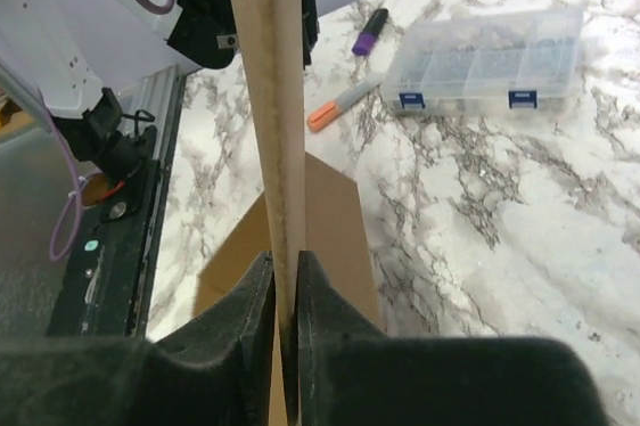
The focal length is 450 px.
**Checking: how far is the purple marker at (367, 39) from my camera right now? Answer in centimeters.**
66.4 cm

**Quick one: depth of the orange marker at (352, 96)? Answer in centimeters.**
59.5 cm

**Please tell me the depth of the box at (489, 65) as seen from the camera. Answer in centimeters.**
48.2 cm

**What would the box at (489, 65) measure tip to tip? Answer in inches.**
7.9 in

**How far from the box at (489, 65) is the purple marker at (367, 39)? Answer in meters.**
0.232 m

